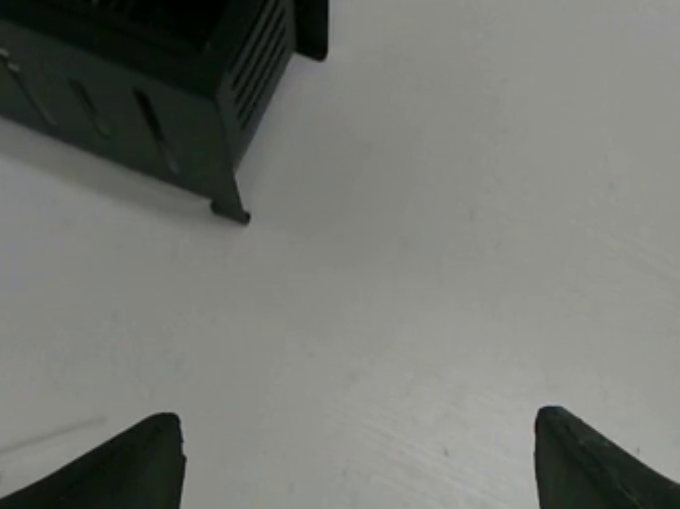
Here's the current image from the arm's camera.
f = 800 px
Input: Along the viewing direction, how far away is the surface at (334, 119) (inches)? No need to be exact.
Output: Approximately 17 inches.
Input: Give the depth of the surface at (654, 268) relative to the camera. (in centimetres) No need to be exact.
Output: Close to 40 centimetres.
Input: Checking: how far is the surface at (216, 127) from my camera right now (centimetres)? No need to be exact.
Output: Roughly 31 centimetres.
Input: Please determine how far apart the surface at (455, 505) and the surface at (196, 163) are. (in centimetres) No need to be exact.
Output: That's roughly 20 centimetres.
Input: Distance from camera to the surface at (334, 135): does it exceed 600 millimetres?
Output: no
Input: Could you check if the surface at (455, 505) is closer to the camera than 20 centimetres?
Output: no
